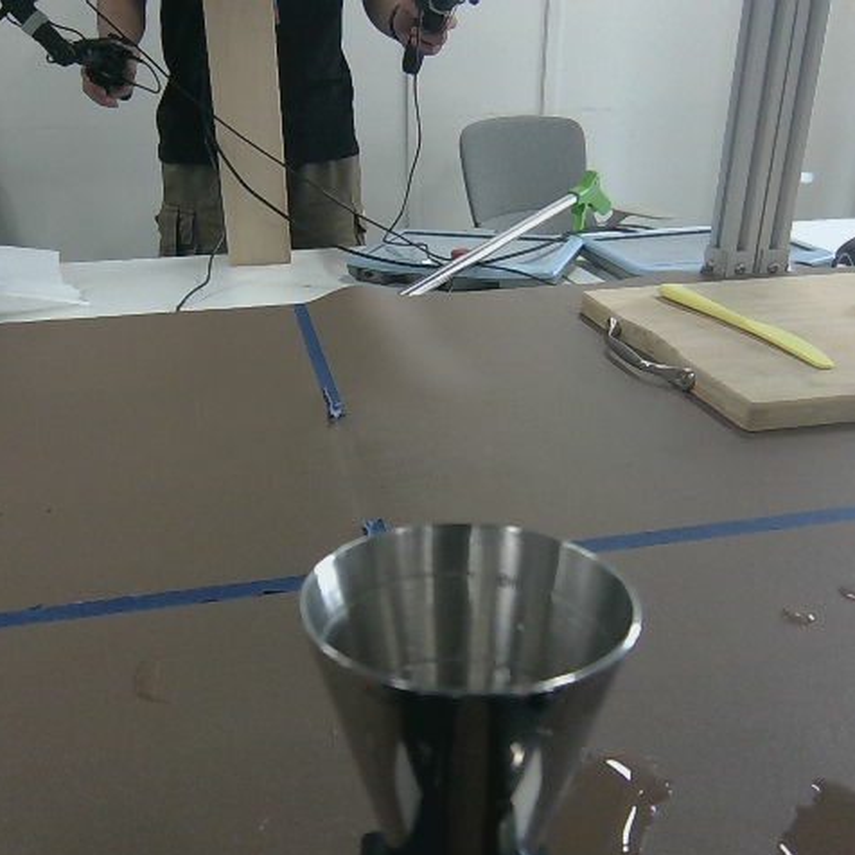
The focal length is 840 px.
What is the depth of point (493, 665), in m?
0.19
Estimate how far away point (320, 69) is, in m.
1.54
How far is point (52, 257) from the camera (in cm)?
112.5
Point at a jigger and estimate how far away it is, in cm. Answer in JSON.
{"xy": [471, 669], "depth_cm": 19.3}
